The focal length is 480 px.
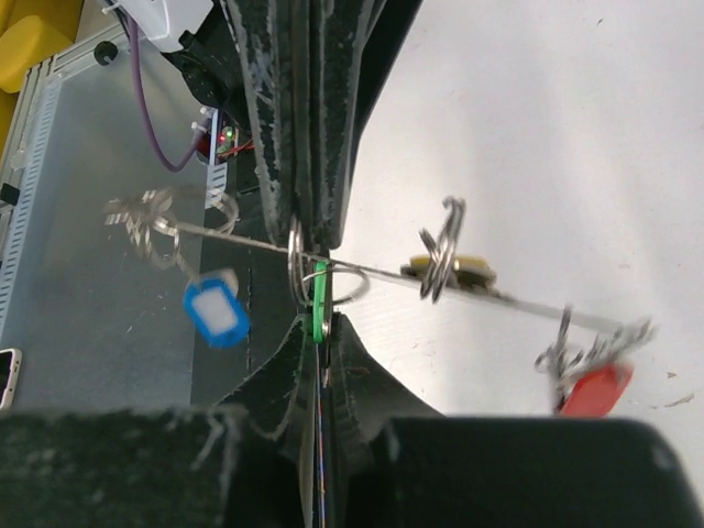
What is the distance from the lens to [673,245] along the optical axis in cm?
34.1

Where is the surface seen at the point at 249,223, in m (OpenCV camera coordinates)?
(-0.110, -0.043, 0.502)

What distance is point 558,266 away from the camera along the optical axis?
1.200 feet

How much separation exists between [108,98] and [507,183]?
624 millimetres

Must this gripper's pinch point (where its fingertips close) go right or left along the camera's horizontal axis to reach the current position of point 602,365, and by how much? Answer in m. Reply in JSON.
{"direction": "right", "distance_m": 0.180}

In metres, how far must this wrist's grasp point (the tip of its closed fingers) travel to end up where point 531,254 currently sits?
0.274

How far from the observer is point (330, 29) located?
80 mm

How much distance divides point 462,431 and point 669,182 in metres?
0.401

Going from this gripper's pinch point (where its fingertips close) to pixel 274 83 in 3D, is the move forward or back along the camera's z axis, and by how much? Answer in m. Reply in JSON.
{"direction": "back", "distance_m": 0.065}

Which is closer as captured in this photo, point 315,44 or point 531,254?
point 315,44

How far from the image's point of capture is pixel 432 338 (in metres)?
0.383

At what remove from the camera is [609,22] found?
423 mm

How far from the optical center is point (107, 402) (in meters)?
0.494

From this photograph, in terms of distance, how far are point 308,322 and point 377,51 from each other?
71mm

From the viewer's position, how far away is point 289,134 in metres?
0.089

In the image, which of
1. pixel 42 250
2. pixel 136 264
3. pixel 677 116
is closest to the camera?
pixel 677 116

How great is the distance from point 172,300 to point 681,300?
0.456 meters

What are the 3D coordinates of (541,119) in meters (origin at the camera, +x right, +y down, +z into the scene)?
(0.162, -0.124, 0.416)

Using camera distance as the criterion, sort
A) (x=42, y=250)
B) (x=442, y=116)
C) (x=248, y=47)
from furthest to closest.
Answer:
1. (x=42, y=250)
2. (x=442, y=116)
3. (x=248, y=47)

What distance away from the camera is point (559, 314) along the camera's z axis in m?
0.354

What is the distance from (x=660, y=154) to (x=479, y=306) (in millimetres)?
176

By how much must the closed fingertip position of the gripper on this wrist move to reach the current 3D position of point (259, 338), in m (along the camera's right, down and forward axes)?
(-0.080, 0.051, 0.298)

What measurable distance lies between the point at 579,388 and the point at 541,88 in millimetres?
258

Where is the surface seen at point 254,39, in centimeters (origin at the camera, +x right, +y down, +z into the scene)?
(-1.7, -3.9, 8.1)

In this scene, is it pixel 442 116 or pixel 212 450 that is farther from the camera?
pixel 442 116

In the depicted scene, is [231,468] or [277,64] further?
[277,64]

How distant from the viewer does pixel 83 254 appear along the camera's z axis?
0.602 m
